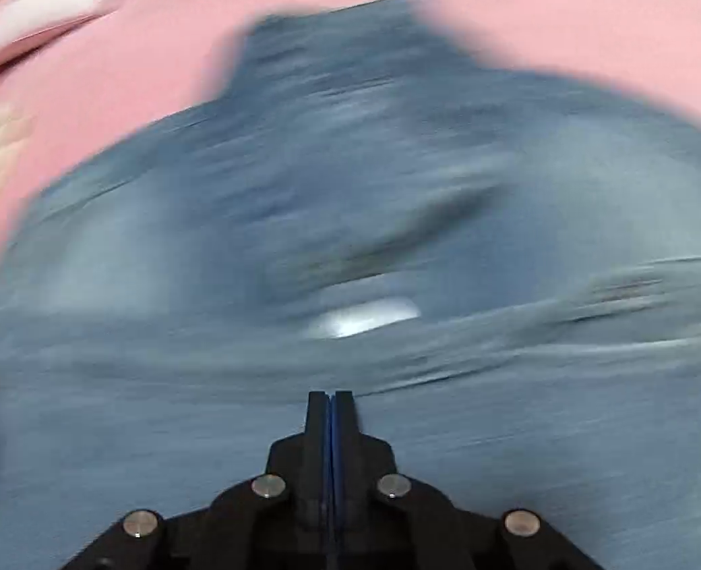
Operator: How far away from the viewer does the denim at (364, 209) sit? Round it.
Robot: 14 centimeters.
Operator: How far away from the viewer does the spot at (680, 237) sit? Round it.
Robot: 12 centimeters.
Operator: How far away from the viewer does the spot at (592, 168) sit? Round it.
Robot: 14 centimeters.
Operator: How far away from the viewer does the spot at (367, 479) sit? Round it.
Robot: 8 centimeters.
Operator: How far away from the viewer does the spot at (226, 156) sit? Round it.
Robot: 17 centimeters.
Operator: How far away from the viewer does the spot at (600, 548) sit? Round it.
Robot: 8 centimeters.
